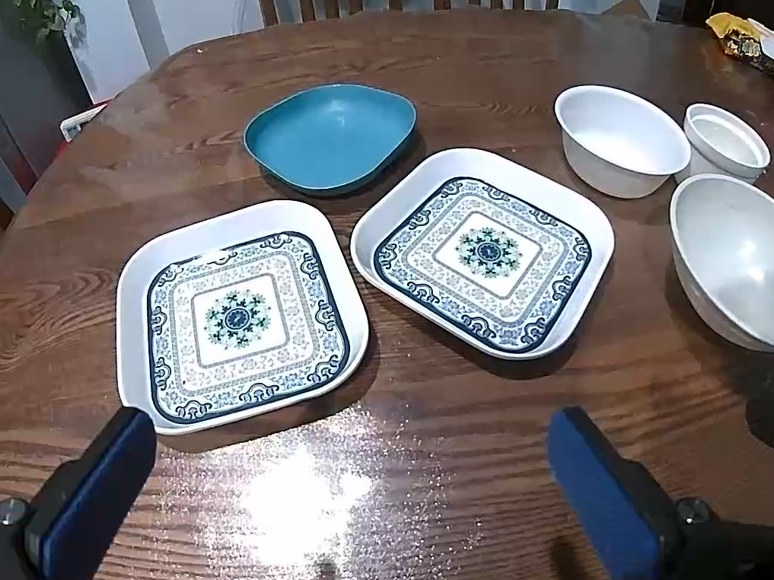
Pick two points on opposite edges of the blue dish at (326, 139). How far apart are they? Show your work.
Actual size ≈ 12.8 cm
Edge pixels: (266, 171), (407, 100)
Size in pixels = √((407 − 266)² + (171 − 100)²) = 158 px
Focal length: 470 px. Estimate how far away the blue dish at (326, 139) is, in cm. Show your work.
Depth = focal length × actual size / size in pixels = 470 × 12.8 / 158 = 38.1 cm
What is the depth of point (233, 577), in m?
0.188
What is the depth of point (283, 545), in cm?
19.8
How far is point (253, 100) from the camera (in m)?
0.440
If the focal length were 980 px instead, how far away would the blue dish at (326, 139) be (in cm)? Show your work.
Depth = focal length × actual size / size in pixels = 980 × 12.8 / 158 = 79.4 cm
